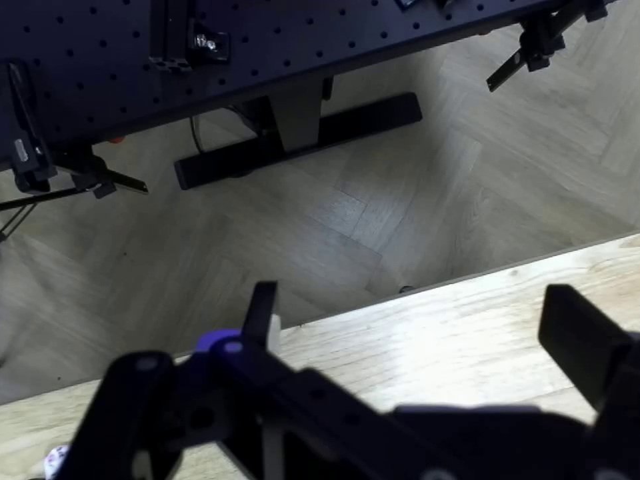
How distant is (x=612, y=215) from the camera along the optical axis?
123.4 cm

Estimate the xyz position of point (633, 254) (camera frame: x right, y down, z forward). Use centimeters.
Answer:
(33.0, 1.5, 51.4)

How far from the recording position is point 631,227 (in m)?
1.235

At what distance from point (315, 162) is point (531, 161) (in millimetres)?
542

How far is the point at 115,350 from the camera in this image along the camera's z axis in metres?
1.241

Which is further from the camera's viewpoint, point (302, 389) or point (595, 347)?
point (595, 347)

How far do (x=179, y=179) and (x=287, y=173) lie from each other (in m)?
0.265

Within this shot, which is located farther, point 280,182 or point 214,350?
point 280,182

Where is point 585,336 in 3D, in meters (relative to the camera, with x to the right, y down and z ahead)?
(0.073, 0.026, 0.134)

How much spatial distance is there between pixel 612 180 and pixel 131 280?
1241 millimetres

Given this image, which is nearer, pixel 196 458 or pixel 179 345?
pixel 196 458

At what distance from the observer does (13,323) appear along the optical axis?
1236 mm

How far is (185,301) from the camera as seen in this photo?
124.0cm

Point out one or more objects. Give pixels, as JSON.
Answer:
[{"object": "dark perforated table", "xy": [111, 87]}]

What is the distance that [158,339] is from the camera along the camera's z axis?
124.2 centimetres

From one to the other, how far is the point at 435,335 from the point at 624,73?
3.573 ft

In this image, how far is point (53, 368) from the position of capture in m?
1.240

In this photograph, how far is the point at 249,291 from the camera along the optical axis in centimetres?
123.9
